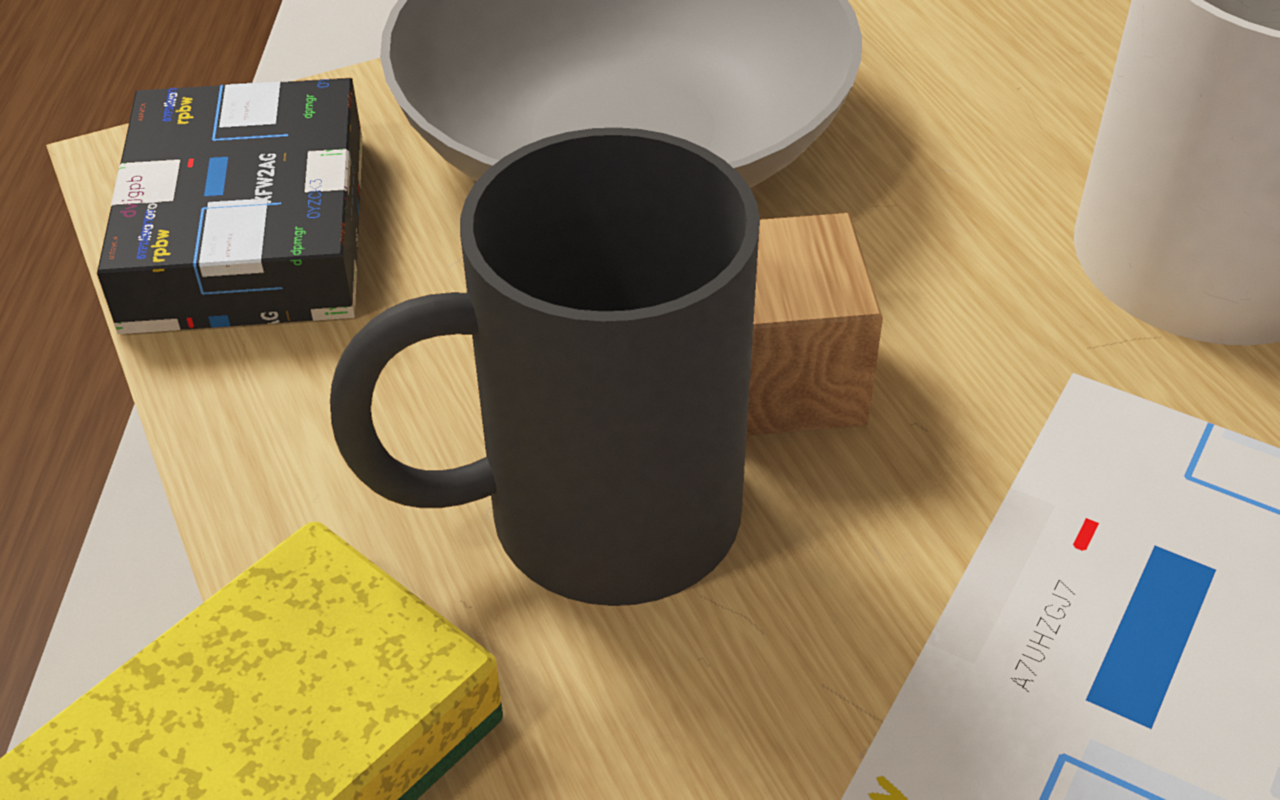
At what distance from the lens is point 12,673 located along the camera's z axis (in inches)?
46.24

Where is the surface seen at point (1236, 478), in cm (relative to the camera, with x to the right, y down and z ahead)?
(16.6, 2.2, 43.6)

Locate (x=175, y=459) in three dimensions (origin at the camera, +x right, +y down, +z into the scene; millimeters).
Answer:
(-131, 17, 444)

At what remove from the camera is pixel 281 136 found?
0.50 metres

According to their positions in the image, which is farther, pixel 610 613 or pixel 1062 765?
pixel 610 613

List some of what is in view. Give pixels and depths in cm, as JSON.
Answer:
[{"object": "bowl", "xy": [622, 73], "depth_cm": 56.5}, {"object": "box", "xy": [235, 207], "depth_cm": 47.9}]

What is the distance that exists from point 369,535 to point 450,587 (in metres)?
0.03

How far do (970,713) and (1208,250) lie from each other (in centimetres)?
16.0

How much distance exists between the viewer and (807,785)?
37.1cm

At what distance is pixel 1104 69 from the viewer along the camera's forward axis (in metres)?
0.57

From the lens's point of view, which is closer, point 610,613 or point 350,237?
point 610,613

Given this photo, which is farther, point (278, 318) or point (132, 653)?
point (278, 318)

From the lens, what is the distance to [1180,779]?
14.63 inches

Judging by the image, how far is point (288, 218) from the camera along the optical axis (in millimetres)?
476

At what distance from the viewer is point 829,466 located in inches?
17.34

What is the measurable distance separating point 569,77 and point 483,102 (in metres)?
0.04

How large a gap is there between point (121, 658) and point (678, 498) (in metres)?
0.15

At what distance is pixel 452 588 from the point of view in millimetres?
412
